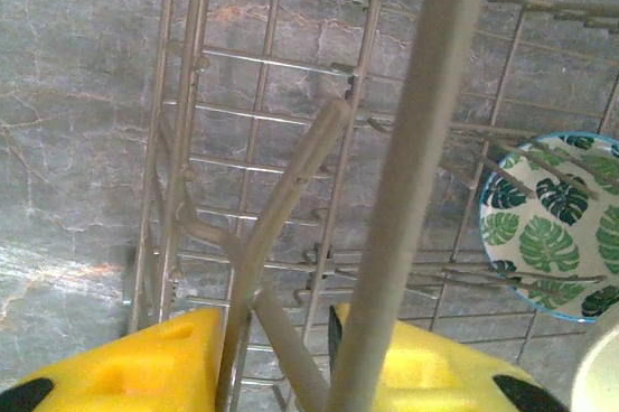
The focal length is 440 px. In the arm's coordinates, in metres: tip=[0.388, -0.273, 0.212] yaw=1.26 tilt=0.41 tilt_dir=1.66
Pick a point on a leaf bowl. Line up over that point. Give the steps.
Leaf bowl: at (562, 226)
Going straight down, the gripper lands at: (167, 138)
Error right in the image: about 0.265 m
Error up in the image: about -0.078 m
Image right, in the arm's axes = (cos(yaw), sin(yaw)) = (cos(1.26), sin(1.26)) = (0.306, 0.952)
Image up, in the arm's axes = (-sin(yaw), cos(yaw)) = (-0.952, 0.306)
Move = error right * image right + error up * image up = 0.265 * (0.306, 0.952) + (-0.078) * (-0.952, 0.306) = (0.155, 0.228) m
New position = tip + move = (0.388, -0.273) + (0.155, 0.228) = (0.543, -0.045) m
Distance to move = sqrt(0.155^2 + 0.228^2) = 0.276 m
Lined up to begin with (within 0.02 m)? 0.276 >= 0.02, so no
